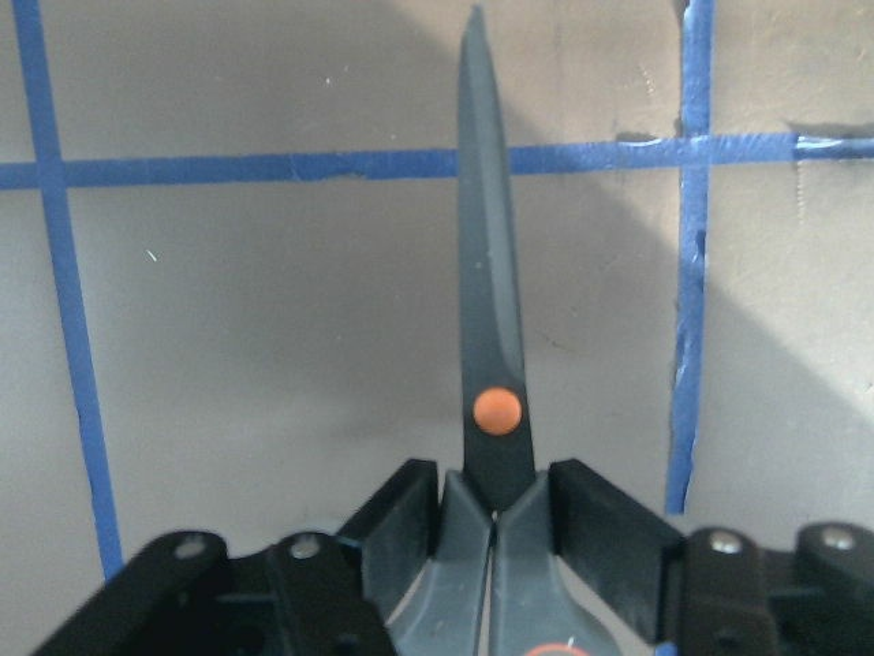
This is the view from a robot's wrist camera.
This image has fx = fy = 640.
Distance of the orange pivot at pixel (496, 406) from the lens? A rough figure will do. 14 cm
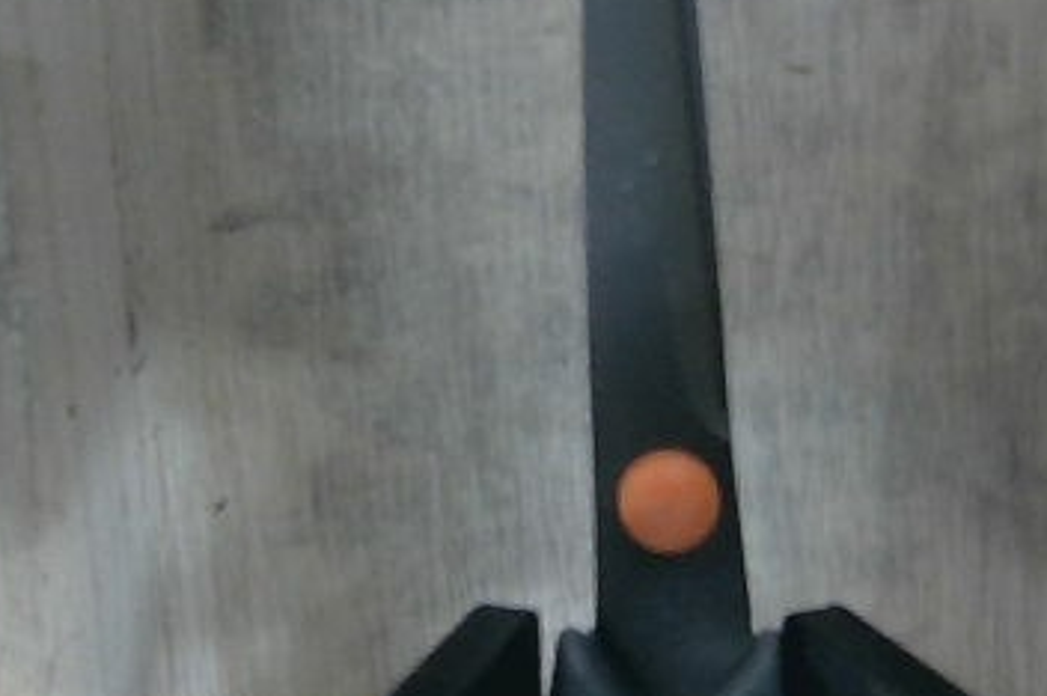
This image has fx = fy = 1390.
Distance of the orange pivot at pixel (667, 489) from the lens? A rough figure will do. 14 cm
